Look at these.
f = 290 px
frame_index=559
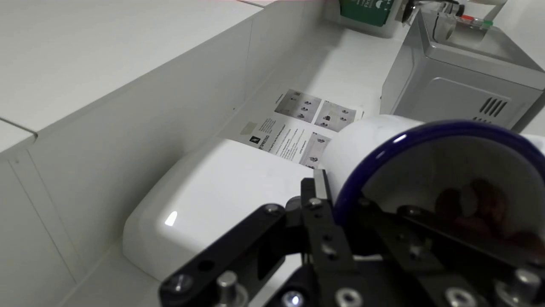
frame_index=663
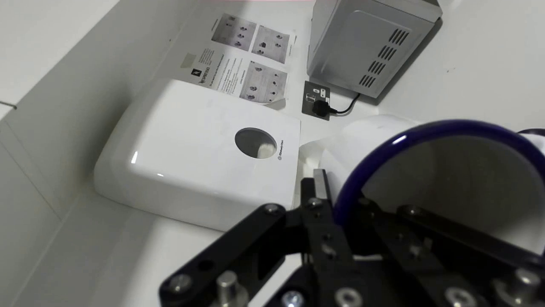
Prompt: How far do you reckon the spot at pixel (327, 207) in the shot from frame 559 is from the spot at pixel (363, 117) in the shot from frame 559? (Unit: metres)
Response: 0.896 metres

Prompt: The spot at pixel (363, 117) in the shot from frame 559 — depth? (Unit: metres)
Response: Close to 0.962 metres.

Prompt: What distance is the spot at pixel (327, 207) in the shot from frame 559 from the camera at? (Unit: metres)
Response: The depth is 0.126 metres.

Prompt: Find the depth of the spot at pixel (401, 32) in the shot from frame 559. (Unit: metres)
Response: That's 1.660 metres.

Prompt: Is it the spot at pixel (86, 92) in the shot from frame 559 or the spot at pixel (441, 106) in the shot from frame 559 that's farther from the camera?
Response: I think the spot at pixel (441, 106) in the shot from frame 559.

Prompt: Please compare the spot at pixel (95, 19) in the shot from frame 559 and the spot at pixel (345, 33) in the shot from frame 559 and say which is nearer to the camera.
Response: Looks like the spot at pixel (95, 19) in the shot from frame 559.

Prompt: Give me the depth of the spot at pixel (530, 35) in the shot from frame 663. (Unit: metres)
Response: The spot at pixel (530, 35) in the shot from frame 663 sits about 0.475 metres away.

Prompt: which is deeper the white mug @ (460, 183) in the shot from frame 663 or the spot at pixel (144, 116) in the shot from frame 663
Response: The spot at pixel (144, 116) in the shot from frame 663 sits farther back.

